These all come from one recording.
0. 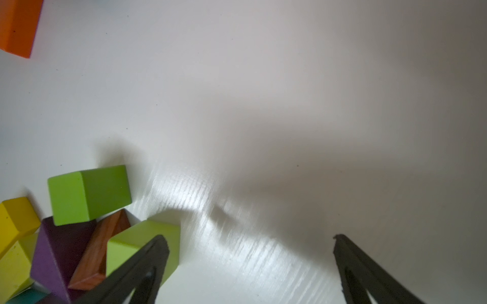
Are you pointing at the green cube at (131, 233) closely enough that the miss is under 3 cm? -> Nope.
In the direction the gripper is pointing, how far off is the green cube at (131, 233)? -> 1.2 cm along the approach axis.
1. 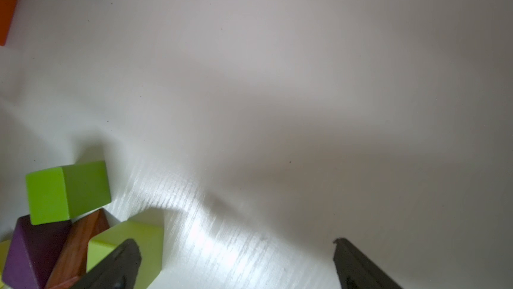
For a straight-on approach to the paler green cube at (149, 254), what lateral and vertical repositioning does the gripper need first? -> Translate 4.9 cm to the left and 2.3 cm down.
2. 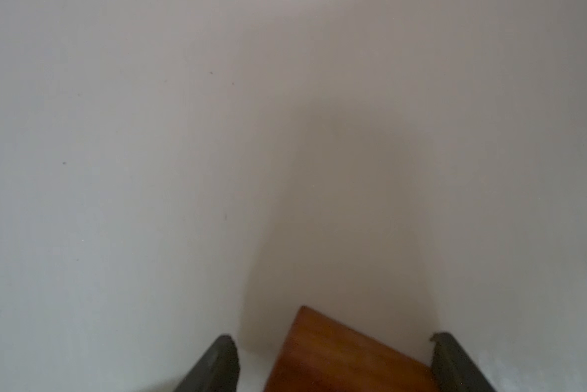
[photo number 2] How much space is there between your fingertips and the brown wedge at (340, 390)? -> The fingertips are 1.9 cm from the brown wedge at (340, 390).
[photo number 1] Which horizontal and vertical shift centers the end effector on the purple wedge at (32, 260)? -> 12.1 cm to the left and 2.8 cm down.
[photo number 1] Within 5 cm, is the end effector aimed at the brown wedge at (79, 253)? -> Nope.
